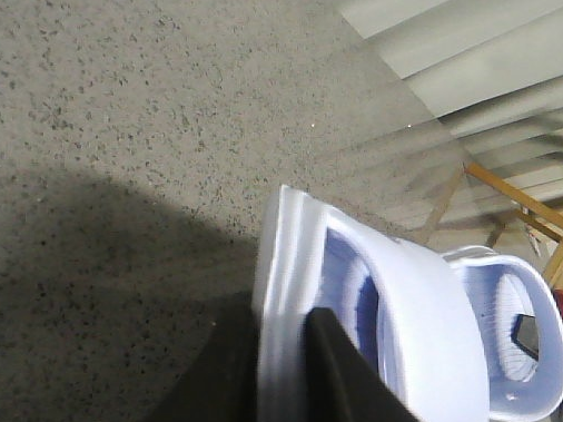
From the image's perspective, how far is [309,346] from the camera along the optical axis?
0.331 feet

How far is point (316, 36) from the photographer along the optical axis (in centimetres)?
48.6

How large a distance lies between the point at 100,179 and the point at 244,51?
17.2 centimetres

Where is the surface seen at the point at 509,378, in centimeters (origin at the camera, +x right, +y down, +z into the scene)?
(13.5, 9.9, 33.3)

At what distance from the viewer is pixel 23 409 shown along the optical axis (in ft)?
0.57

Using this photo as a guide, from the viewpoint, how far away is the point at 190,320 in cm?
25.1

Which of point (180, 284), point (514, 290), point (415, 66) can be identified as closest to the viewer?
point (180, 284)

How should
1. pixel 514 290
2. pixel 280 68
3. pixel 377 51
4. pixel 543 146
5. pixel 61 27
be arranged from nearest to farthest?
pixel 61 27, pixel 514 290, pixel 280 68, pixel 377 51, pixel 543 146

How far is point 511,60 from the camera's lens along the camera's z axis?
0.73 metres

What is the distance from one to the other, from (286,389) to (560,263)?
874mm

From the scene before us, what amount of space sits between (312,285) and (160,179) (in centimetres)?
15.5

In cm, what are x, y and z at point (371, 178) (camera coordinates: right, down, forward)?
(8.5, -3.1, 52.1)

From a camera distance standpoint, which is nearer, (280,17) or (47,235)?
(47,235)

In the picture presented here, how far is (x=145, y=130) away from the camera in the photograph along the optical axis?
10.04 inches

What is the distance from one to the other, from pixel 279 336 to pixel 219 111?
228 millimetres

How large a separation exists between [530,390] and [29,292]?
0.890 ft

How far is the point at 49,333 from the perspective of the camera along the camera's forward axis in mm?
188

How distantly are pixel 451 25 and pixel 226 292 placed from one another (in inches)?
19.18

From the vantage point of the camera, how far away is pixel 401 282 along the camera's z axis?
159mm

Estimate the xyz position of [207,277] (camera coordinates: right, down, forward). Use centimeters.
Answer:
(-3.6, 3.2, 26.8)

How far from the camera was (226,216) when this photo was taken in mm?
296

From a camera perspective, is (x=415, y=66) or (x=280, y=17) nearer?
(x=280, y=17)
